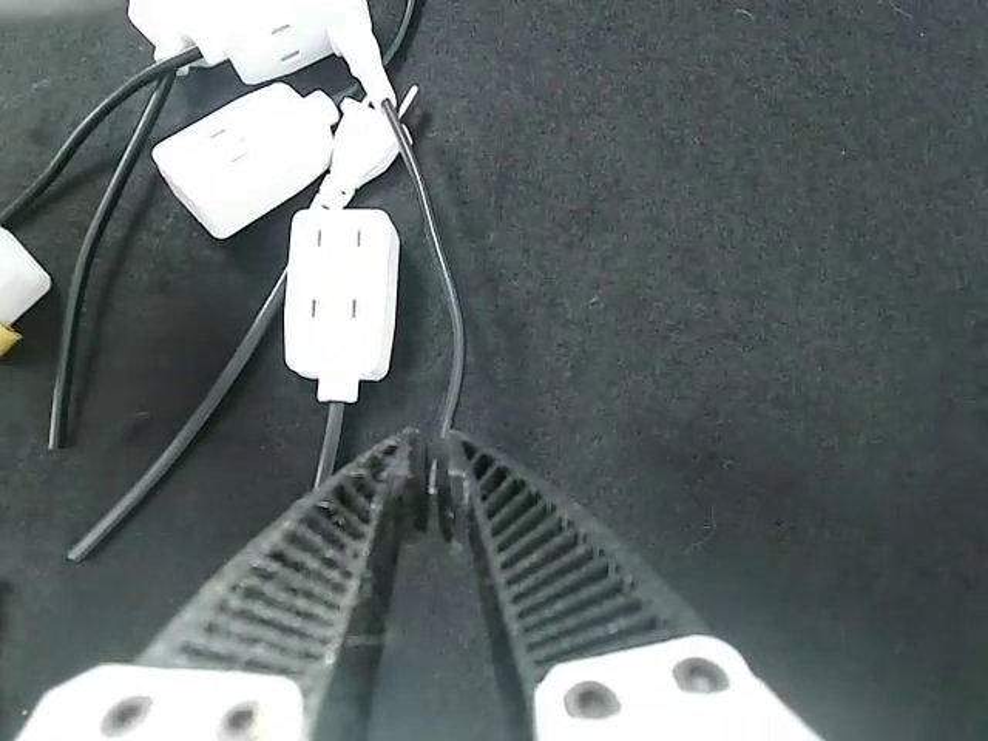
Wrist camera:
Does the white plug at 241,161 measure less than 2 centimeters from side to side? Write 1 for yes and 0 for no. 0
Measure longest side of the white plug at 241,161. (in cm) I make the white plug at 241,161 about 5.6 centimeters.
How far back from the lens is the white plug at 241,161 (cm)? About 21.5 centimeters.
